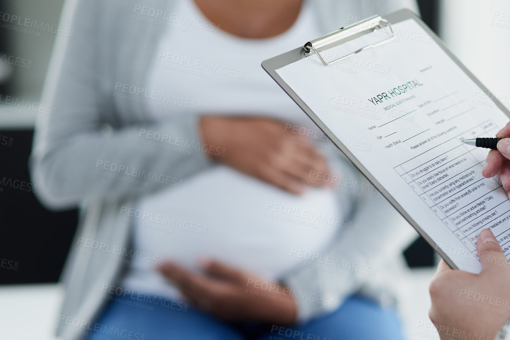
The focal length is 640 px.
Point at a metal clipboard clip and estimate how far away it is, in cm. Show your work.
Location: (348, 37)
Edges: (305, 52), (390, 24)
Apparent span = √((390 - 305)² + (52 - 24)²) = 89 px
Physical span ≈ 6.8 cm
Depth = focal length × physical span / apparent span = 640 × 6.8 / 89 = 48.9 cm
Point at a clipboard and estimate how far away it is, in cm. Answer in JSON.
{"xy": [382, 40], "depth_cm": 49.1}
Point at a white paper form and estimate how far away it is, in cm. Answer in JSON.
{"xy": [445, 171], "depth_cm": 45.6}
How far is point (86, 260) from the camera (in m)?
0.66
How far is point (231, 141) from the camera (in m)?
0.66
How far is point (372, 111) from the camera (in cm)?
45.6
